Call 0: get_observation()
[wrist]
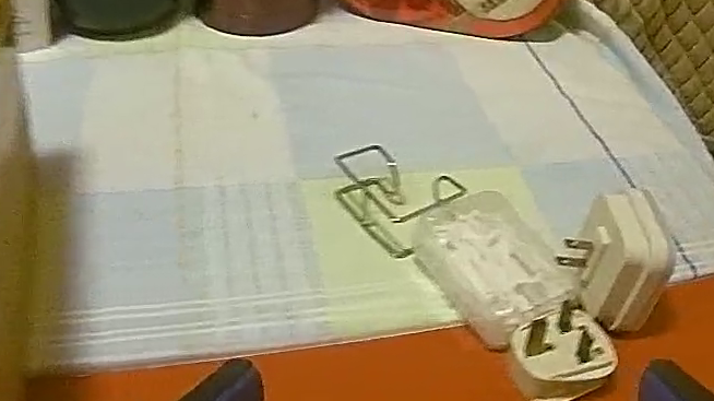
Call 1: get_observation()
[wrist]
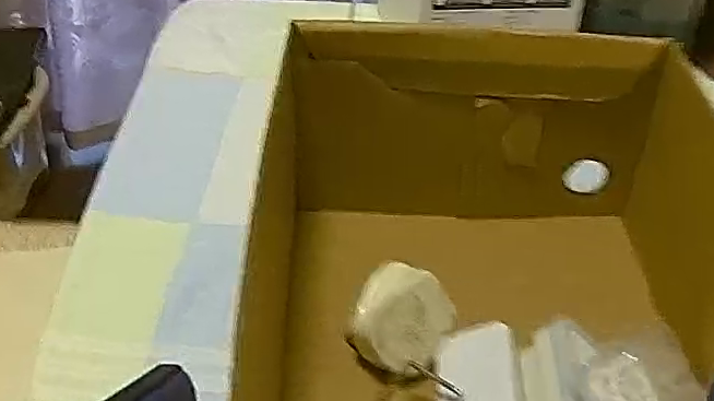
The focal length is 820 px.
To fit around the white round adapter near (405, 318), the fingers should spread 5 centimetres.
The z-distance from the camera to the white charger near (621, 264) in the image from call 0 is 41 centimetres.
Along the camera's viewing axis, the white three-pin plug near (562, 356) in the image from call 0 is 40 centimetres out.
